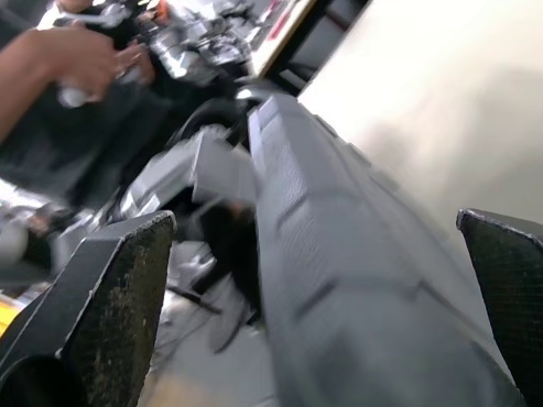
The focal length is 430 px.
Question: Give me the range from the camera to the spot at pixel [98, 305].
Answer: About 2.5 in.

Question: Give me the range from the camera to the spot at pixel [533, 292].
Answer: About 2.9 in.

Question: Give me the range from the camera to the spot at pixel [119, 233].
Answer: About 3.1 in.

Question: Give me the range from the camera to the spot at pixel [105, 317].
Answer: About 2.5 in.

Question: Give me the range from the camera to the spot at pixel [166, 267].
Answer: About 3.8 in.

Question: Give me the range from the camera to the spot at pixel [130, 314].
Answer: About 2.9 in.

